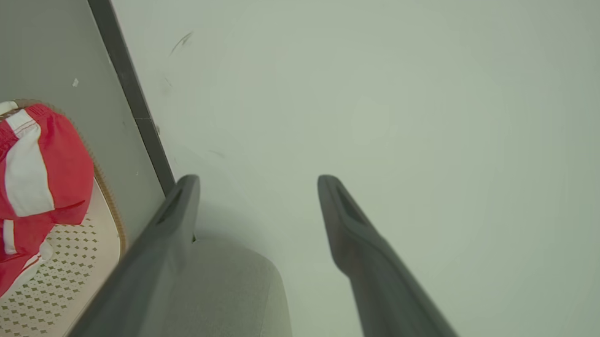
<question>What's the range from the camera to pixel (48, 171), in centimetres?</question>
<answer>Roughly 26.2 cm.</answer>
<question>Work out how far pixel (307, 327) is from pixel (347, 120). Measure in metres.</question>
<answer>Roughly 0.819 m.</answer>
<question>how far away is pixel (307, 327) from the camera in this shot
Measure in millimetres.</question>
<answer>Roughly 1093 mm.</answer>
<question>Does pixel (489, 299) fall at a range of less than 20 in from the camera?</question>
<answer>No.</answer>
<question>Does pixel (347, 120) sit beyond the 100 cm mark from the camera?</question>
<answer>No.</answer>
